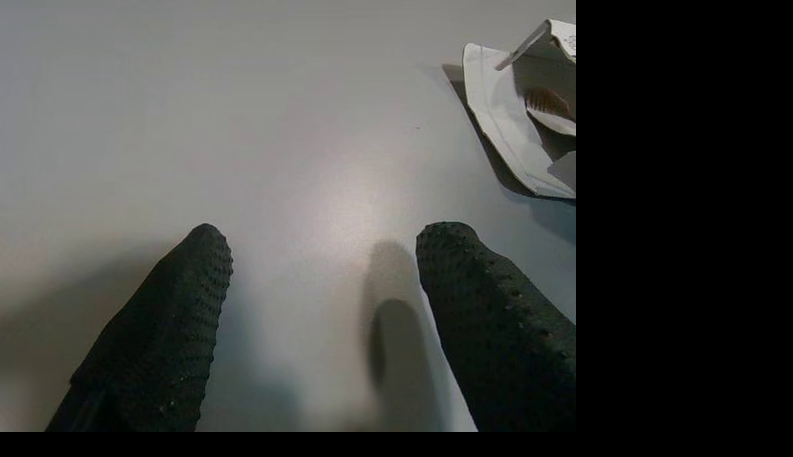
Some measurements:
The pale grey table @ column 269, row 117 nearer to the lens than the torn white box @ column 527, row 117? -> yes
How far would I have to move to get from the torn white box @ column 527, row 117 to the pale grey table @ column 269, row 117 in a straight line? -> ~12.3 cm
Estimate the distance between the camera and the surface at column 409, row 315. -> ~11.0 cm
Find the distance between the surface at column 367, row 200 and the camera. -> ~13.3 cm
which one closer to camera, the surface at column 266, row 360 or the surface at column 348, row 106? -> the surface at column 266, row 360
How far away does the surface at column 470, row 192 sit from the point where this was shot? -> ~14.7 cm
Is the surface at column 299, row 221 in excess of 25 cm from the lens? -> no
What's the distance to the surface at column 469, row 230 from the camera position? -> ~8.5 cm
